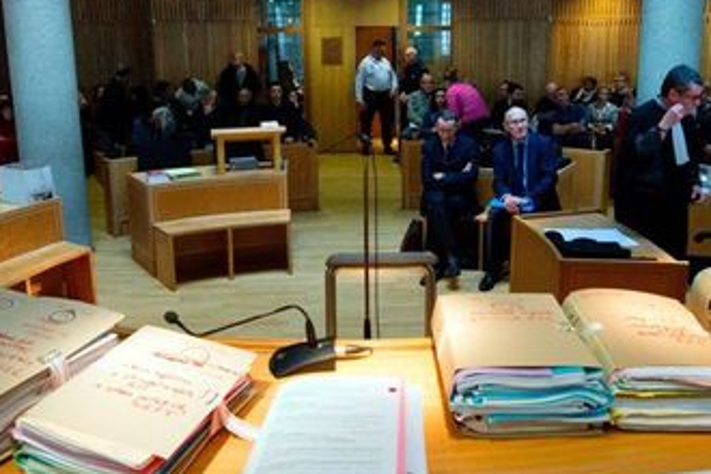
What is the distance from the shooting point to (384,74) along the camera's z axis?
10812mm

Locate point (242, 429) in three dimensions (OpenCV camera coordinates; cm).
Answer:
(-23, 39, 154)

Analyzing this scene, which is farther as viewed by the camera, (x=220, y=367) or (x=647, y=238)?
(x=647, y=238)

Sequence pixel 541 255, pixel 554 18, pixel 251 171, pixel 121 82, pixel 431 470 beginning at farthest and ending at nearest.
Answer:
pixel 554 18 > pixel 121 82 > pixel 251 171 > pixel 541 255 > pixel 431 470

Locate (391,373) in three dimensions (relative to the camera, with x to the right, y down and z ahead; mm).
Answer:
(85, 322, 1782)

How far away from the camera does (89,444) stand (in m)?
1.32

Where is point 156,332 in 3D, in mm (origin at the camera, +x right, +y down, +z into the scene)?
(-468, 223, 1765)

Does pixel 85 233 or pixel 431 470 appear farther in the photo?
pixel 85 233

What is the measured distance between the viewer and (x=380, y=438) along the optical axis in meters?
1.34

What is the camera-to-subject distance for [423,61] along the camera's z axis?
1354 cm

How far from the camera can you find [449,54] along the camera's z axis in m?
13.6

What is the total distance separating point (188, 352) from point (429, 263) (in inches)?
37.9

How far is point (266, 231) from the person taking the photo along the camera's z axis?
668 centimetres

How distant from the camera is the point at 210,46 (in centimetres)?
1309

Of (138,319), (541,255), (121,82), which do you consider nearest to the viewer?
(541,255)

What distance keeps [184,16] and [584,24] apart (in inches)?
294

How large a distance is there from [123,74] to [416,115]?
4.61 meters

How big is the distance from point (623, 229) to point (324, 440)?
10.7 ft

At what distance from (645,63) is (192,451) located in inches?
252

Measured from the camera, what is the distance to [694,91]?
3.86m

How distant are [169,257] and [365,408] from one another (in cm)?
472

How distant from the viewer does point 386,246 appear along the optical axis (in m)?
6.73

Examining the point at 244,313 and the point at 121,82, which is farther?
the point at 121,82
